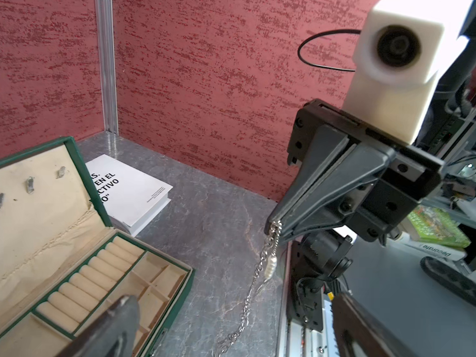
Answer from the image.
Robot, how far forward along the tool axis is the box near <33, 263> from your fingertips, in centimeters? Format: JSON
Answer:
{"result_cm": 15.9}
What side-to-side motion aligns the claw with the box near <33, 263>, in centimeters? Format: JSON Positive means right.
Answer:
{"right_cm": -28.3}
